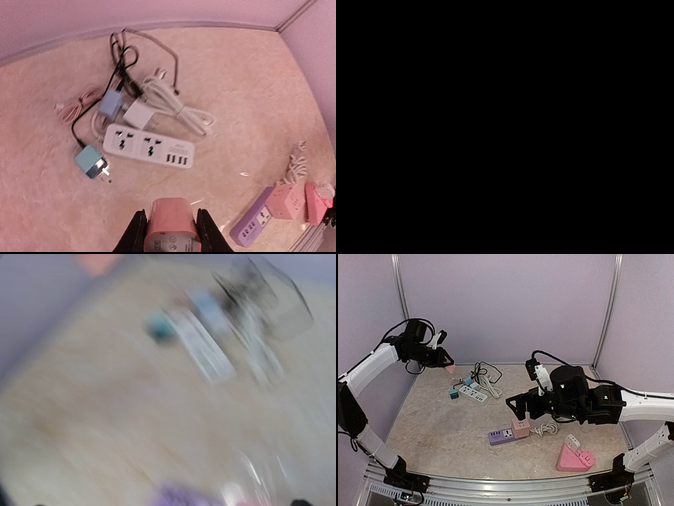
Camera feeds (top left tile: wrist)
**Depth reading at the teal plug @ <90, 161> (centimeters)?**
Approx. 29.5 centimetres

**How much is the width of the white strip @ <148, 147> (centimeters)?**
Approx. 5.4 centimetres

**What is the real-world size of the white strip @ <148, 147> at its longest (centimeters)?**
Approx. 17.0 centimetres

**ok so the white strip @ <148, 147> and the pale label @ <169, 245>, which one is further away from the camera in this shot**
The white strip

